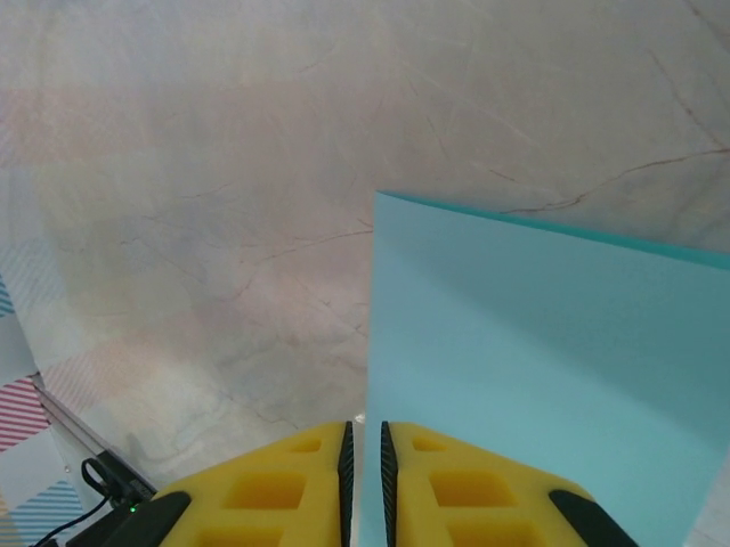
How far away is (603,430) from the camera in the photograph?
11.6 cm

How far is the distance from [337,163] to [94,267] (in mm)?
243

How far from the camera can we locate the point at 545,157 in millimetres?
102

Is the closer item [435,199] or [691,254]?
[691,254]

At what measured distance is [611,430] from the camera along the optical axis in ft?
0.375

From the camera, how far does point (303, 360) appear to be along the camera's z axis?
7.43 inches

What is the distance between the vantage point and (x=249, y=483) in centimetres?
6.9

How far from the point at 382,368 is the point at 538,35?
0.364 ft

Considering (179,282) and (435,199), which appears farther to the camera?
(179,282)

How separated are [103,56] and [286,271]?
14.1 centimetres

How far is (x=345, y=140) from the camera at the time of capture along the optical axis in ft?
0.448

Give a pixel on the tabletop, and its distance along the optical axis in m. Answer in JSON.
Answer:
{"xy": [171, 172], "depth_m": 0.204}

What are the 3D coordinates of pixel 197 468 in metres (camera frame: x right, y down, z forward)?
(-0.113, 0.136, 0.312)

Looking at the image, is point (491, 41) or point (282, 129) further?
point (282, 129)

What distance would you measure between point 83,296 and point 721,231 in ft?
1.257

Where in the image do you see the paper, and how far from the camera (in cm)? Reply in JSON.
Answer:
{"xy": [549, 365], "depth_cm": 11.9}

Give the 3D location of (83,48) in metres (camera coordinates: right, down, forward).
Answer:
(-0.135, -0.111, 0.217)

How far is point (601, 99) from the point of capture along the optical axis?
9.2 cm

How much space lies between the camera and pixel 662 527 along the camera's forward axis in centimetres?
11.5
